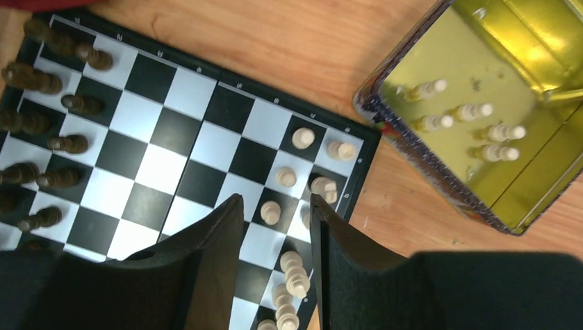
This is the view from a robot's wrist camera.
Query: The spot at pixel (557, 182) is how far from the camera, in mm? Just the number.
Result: 243
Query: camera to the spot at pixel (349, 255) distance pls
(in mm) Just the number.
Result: 74
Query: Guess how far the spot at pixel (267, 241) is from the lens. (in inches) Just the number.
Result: 9.7
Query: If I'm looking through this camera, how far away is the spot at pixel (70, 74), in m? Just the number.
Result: 0.220
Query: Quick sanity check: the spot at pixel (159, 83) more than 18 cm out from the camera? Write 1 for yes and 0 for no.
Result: 1
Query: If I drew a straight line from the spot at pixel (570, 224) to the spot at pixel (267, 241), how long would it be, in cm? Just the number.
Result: 30.4
